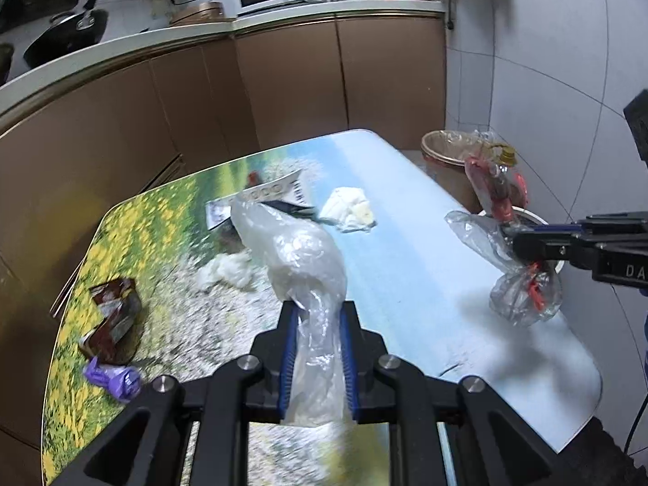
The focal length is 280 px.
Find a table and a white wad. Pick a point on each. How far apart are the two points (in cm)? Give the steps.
Table: at (413, 257), depth ~ 27.6 cm
White wad: at (350, 209), depth ~ 33.2 cm
Difference in the image plane ~ 8.1 cm
Depth difference = 33.2 - 27.6 = 5.6 cm
Distance = sqrt(difference in the image plane**2 + depth difference**2) = sqrt(8.1**2 + 5.6**2) = 9.8 cm
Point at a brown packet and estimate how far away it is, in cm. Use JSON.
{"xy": [113, 316], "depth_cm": 21.2}
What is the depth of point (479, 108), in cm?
89.0
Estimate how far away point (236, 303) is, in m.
0.26
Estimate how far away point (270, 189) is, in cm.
32.5
